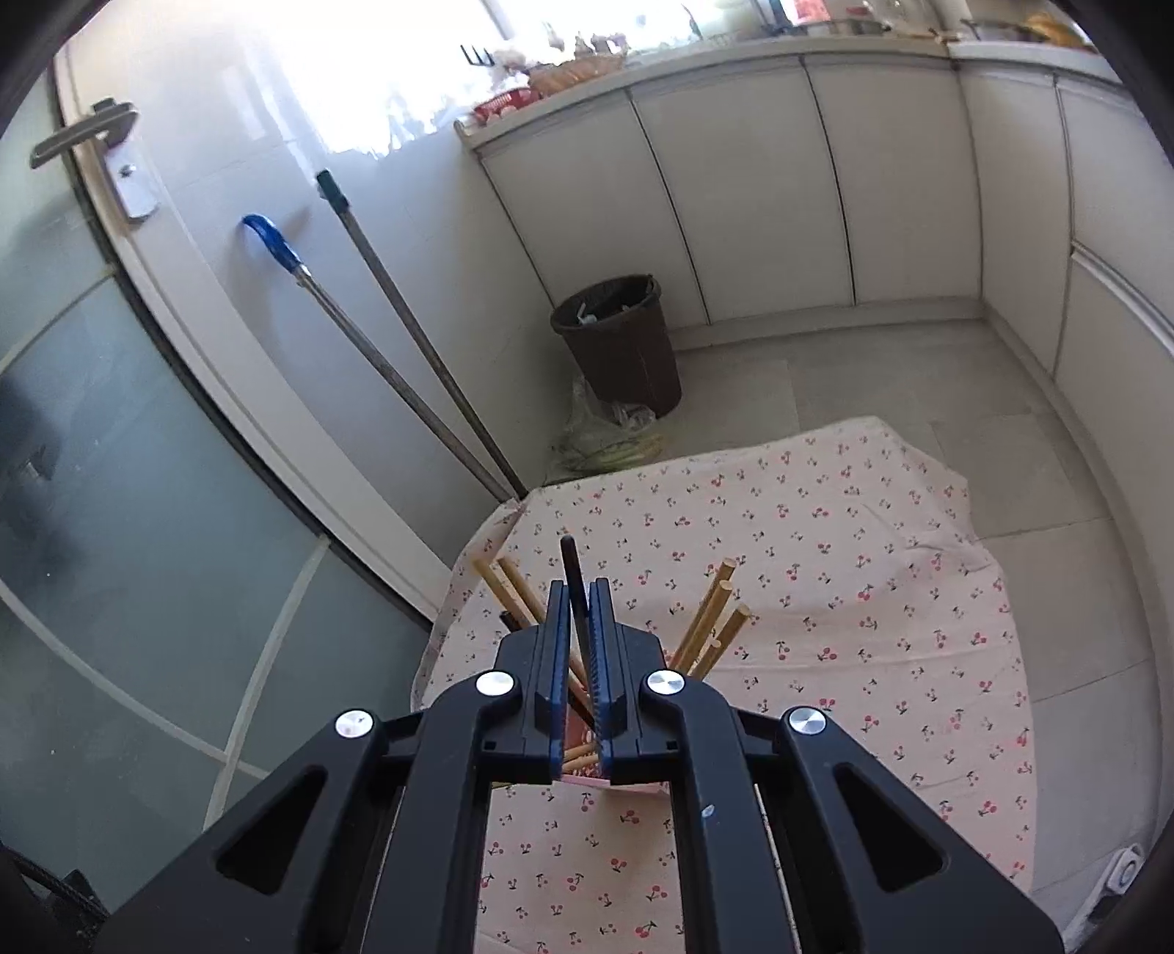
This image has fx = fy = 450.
Input: To keep the part of the cloth at column 882, row 621 in the shot while discarding one half, right or left, which half goes?
Output: left
Input: Suppose a half-photo thumbnail must exclude the part of the cloth at column 882, row 621. Which half, right or left, should it show?
Output: left
